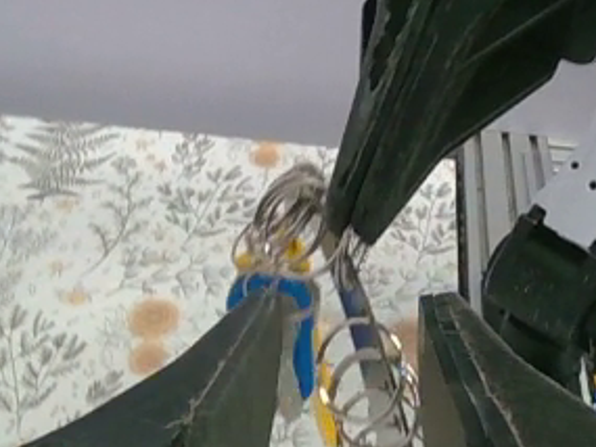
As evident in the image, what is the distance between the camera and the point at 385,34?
152mm

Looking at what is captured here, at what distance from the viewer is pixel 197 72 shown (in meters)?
0.85

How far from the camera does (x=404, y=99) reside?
152 millimetres

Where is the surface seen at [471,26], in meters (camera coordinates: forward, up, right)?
(0.148, 0.037, 0.032)

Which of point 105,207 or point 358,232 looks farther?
point 105,207

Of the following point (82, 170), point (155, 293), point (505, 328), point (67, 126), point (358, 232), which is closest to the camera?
point (358, 232)

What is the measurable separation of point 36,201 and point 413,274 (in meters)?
0.35

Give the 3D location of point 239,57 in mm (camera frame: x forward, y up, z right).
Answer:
(829, 169, -58)

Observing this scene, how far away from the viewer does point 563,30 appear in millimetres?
191

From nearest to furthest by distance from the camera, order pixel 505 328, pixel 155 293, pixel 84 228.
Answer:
pixel 505 328 < pixel 155 293 < pixel 84 228

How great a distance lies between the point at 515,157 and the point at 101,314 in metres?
0.44

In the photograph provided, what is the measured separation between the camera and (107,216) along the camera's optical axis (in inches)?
29.23

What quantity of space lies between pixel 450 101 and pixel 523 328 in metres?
0.41

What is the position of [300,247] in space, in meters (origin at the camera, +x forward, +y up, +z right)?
(0.166, -0.005, 0.001)

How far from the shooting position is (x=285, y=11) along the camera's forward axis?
0.79 m

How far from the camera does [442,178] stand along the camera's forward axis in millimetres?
793

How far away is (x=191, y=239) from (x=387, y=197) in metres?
0.58

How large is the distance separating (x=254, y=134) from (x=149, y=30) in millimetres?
155

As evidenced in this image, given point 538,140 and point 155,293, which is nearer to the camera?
point 155,293

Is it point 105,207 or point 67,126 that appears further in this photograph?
point 67,126

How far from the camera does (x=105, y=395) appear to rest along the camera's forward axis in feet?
1.97

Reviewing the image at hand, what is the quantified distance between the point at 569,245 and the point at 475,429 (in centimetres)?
44.6

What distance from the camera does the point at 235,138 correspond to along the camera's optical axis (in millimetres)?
831
